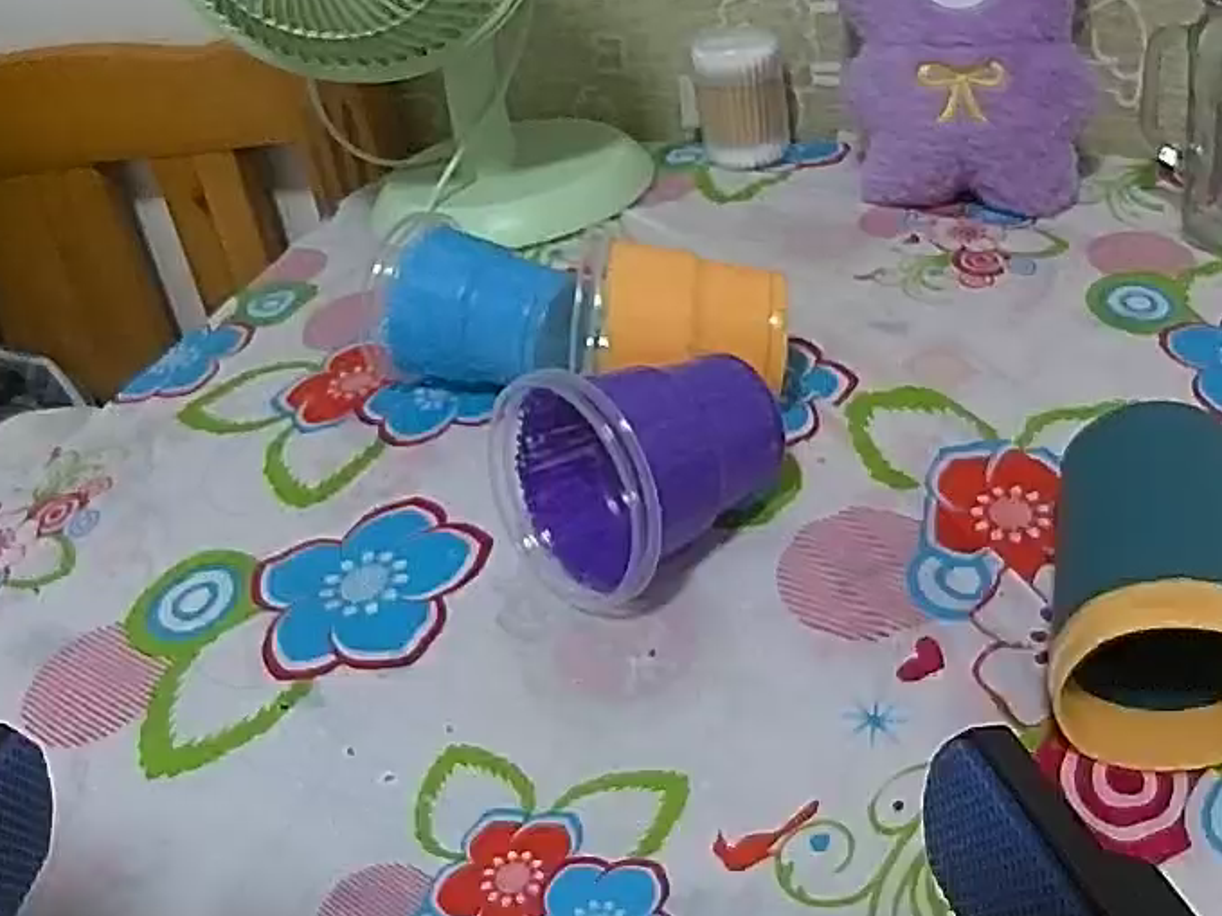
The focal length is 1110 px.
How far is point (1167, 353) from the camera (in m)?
0.40
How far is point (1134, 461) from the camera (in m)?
0.28
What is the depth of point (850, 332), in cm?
47.0
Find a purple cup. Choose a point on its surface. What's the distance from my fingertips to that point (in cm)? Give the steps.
Where the fingertips would meet: pixel (493, 731), depth ≈ 12.9 cm
Purple cup: pixel (587, 513), depth ≈ 38.3 cm
Forward = object depth - fingertip depth = 38.3 - 12.9 = 25.4 cm
Right of the fingertips ≈ 3.5 cm
Down from the fingertips ≈ -0.6 cm
Straight-line distance = √(forward² + right² + down²) = √(25.4² + 3.5² + (-0.6)²) = 25.6 cm
